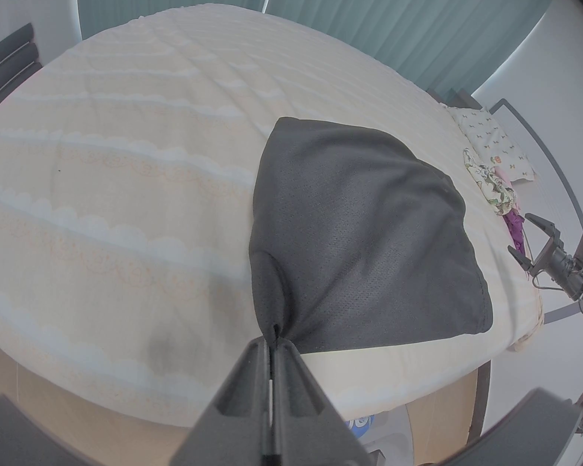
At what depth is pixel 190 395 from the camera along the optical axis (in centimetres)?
7.6

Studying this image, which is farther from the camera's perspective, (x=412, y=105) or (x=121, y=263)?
(x=412, y=105)

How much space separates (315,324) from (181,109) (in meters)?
0.228

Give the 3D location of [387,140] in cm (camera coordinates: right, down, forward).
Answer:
(11.8, -11.2, 21.3)

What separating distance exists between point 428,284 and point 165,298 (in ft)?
0.729

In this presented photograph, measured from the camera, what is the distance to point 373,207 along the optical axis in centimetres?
16.2

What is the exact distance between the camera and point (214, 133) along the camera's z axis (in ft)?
0.519

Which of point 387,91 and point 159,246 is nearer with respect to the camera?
point 159,246

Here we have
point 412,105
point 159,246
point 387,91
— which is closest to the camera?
point 159,246

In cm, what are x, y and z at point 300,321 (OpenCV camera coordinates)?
(0.7, 5.4, 11.3)

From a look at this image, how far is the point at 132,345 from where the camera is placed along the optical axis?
7.4 cm

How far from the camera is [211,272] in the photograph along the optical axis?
10.9 centimetres

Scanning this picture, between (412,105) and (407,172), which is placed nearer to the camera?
(407,172)

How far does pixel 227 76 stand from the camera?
0.209 m

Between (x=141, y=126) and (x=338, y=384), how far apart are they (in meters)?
0.263

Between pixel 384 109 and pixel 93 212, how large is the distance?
0.521 meters

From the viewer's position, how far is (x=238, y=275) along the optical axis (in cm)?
11.5

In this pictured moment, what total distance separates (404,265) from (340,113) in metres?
0.237

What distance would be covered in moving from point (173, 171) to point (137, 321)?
0.108 m

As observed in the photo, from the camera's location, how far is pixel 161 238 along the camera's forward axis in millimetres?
104

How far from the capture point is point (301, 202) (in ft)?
0.462

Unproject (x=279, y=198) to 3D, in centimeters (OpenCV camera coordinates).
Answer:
(-0.9, -2.5, 13.5)

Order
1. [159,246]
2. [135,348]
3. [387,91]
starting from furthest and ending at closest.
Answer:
[387,91]
[159,246]
[135,348]
